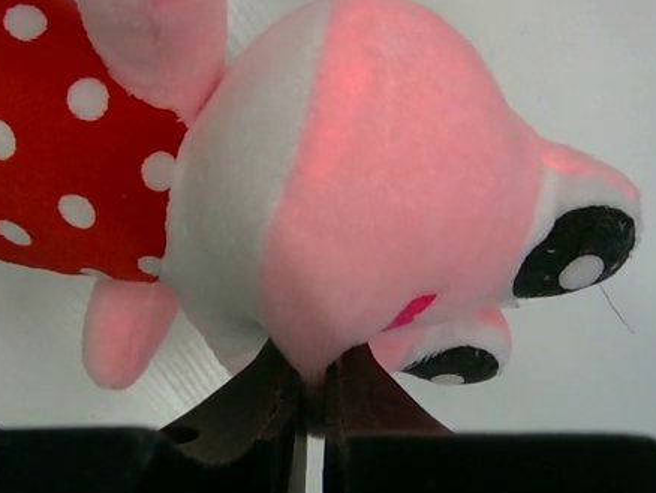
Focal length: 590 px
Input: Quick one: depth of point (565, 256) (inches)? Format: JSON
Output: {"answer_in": 5.5}
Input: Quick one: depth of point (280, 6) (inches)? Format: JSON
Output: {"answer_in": 10.1}
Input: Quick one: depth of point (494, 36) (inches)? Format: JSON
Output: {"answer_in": 10.8}
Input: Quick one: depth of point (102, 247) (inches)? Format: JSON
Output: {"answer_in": 5.1}
